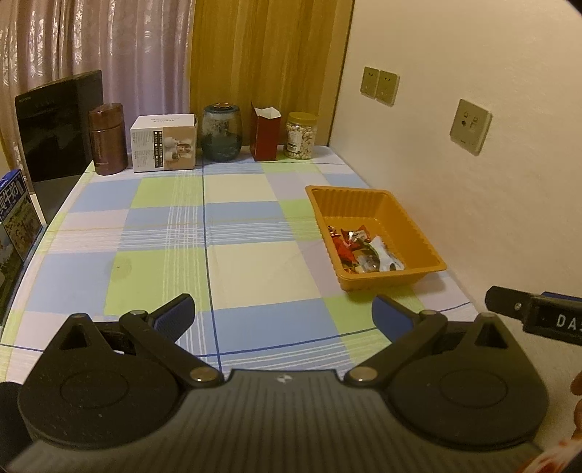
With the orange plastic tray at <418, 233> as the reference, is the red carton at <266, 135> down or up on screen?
up
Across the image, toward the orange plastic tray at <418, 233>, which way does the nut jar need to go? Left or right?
right
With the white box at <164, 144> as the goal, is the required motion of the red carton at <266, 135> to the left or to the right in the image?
left
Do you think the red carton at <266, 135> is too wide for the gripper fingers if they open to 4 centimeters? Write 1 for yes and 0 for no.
1
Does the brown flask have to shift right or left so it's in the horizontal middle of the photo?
right
